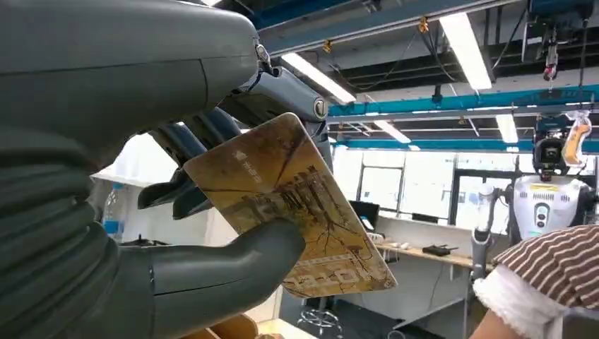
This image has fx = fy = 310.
Which is nearer to us in this shot, point 532,196 or point 366,304?
Point 532,196.
distance camera point 402,288
No need to be exact.
About 2.5 meters.
How far is point 420,274 from where the picture was taken? No need to be exact.
About 2.5 meters.
Along the optical axis, what's the offset from point 389,316 to point 311,40? No need to be exact.
About 0.6 meters.
